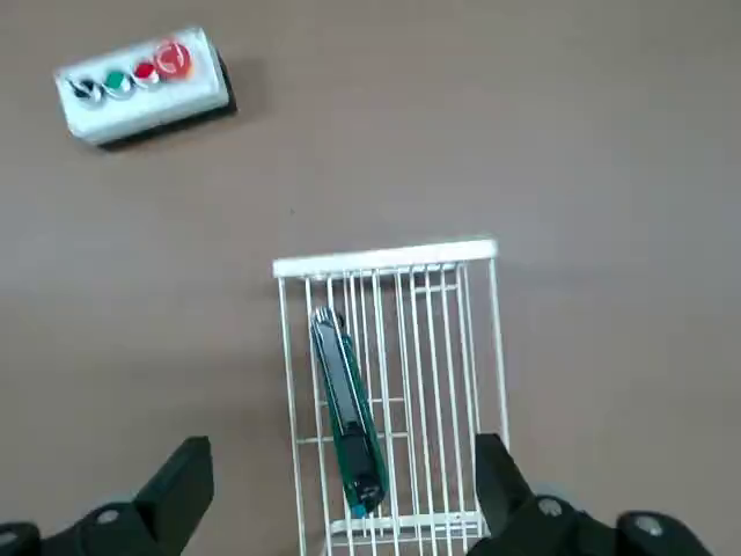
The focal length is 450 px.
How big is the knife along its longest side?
20.4 centimeters.
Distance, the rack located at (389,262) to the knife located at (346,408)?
15.8 centimeters.
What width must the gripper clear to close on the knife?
3.9 centimeters.
